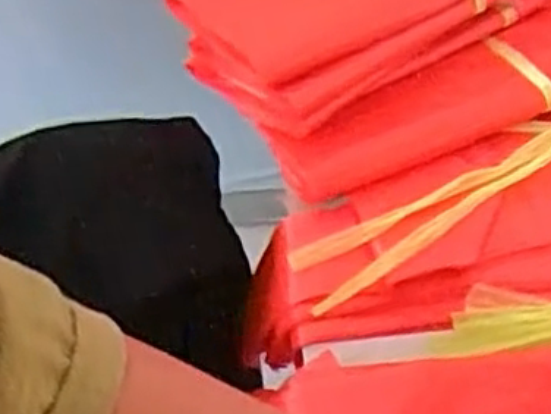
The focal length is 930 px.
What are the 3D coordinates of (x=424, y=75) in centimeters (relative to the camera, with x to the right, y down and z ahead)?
(10.5, -9.2, 64.3)

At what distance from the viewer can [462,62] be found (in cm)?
64.9

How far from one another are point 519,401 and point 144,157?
0.30 m

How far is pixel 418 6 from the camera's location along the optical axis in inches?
24.85

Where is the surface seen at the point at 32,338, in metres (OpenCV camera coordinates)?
(-0.086, 0.048, 0.355)

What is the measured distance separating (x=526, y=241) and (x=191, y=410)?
28.7cm

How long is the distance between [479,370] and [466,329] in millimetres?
39

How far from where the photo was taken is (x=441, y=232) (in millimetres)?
576

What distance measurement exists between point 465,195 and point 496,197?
0.068ft

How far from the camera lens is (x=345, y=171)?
60.9 centimetres

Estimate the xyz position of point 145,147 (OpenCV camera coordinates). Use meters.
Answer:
(-0.083, -0.039, 0.643)

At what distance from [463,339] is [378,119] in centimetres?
16.0

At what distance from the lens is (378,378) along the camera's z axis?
533 mm

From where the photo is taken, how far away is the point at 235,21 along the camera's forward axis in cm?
63.4

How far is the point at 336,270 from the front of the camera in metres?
0.57

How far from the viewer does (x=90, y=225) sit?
65.1 cm

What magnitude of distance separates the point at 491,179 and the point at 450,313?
0.10m

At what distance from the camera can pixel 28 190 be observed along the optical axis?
63.9 cm
